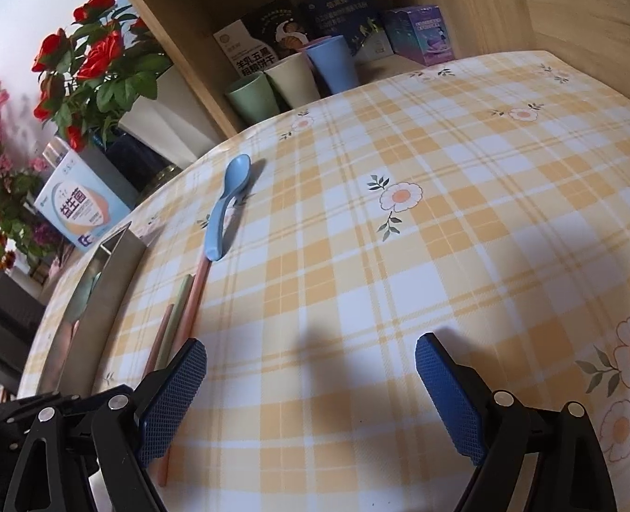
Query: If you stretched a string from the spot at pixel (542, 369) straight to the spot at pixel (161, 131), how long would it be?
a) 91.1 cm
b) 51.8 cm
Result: b)
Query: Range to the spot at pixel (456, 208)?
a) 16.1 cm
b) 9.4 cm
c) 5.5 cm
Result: a)
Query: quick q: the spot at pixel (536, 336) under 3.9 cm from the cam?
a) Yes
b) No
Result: b)
